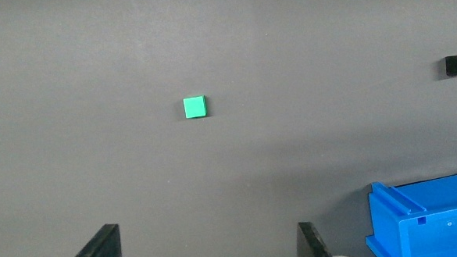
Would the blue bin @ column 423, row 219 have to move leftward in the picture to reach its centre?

yes

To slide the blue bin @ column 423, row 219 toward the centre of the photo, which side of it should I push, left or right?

right

